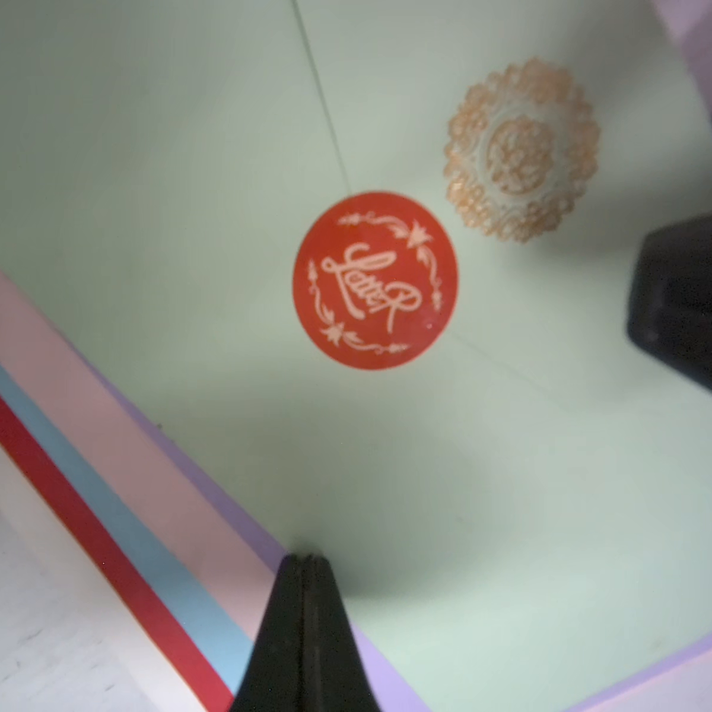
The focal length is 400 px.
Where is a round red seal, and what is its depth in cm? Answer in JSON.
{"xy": [377, 268], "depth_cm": 7.8}
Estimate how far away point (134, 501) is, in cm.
9.3
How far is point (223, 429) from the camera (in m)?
0.089
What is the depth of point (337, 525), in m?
0.095
